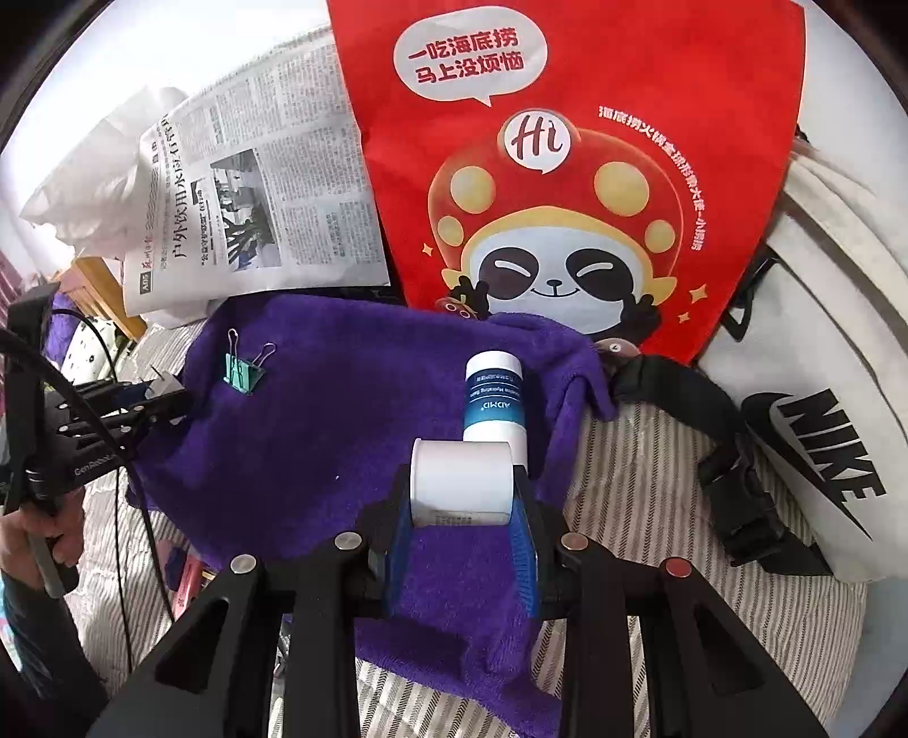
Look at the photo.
The true width of the white roll at (461,482) is 0.03 m.
From where the picture was taken, the red panda-print bag is about 0.13 m away.
In the depth comparison of the black strap at (736,524) and the white roll at (461,482), the closer one is the white roll.
